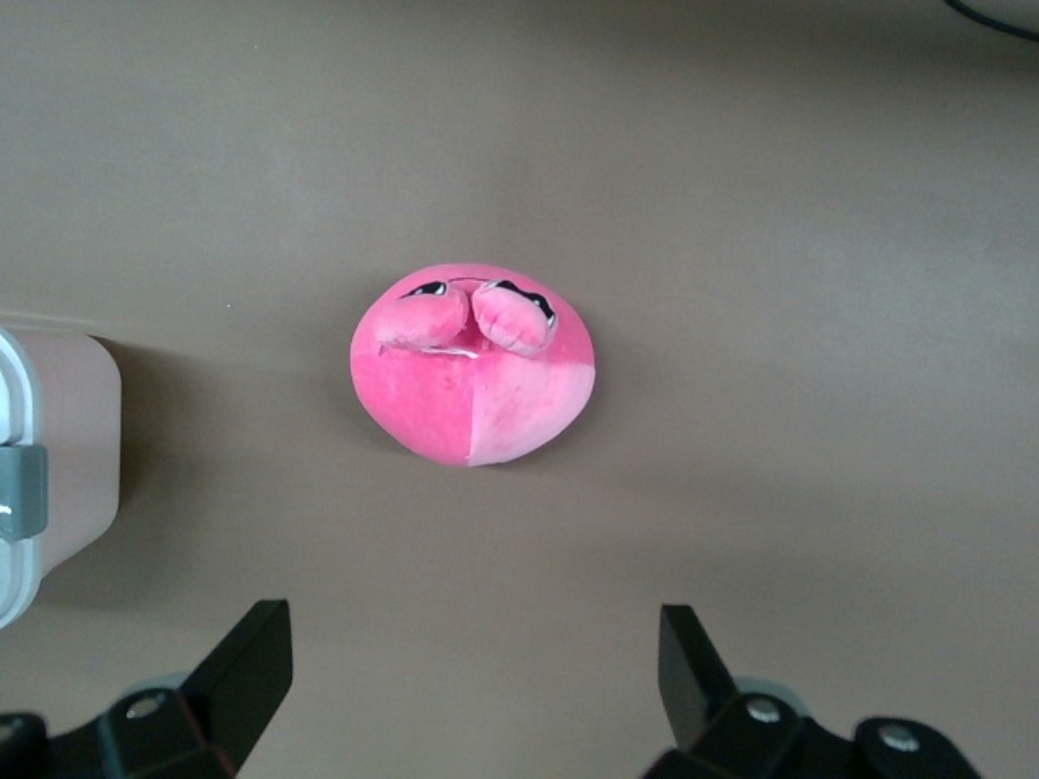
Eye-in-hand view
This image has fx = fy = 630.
Give me the depth of the clip. [centimeters] No need to be exact. ~40 centimetres
Check whether the toy measures more than 10 centimetres from side to side. yes
Could you estimate how far the toy is from the camera in centimeters? No need to be exact. ~42 centimetres
